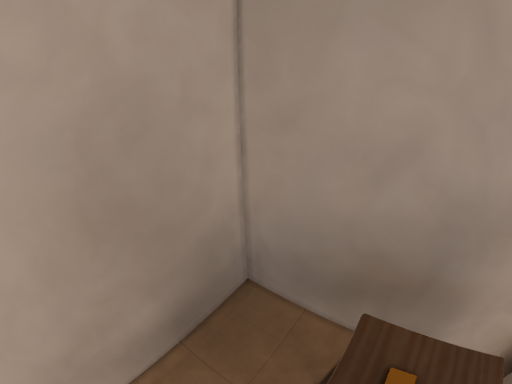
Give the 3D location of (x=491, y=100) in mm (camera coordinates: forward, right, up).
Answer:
(421, 755, 293)

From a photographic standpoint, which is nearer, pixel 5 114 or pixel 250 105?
pixel 5 114

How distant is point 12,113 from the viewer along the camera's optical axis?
13.08 inches

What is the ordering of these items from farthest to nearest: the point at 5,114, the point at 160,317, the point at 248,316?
the point at 248,316 > the point at 160,317 > the point at 5,114

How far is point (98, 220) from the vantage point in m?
0.65

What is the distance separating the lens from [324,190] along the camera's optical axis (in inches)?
38.57

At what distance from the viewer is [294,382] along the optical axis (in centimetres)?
96.6

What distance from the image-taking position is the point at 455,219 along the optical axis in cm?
64.9

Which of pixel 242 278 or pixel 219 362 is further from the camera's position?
pixel 242 278

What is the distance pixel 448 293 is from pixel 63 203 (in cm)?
156.7

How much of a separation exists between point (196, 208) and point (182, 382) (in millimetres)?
1013

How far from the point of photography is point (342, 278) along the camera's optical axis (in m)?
1.12

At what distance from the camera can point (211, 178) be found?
1.06 m

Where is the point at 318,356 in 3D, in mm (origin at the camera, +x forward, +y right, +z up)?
(1099, 371, -976)

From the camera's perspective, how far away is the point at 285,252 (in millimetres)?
1298

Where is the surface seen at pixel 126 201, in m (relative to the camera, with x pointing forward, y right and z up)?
(0.729, -0.457, -0.034)

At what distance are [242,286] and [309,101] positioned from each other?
1.33 metres

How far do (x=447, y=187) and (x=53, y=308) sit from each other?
4.874 feet

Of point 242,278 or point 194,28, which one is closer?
point 194,28

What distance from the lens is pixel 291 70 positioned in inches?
32.75

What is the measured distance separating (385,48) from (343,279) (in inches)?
42.70

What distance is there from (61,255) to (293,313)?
53.65 inches

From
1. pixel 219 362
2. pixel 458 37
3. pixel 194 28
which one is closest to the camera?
pixel 458 37
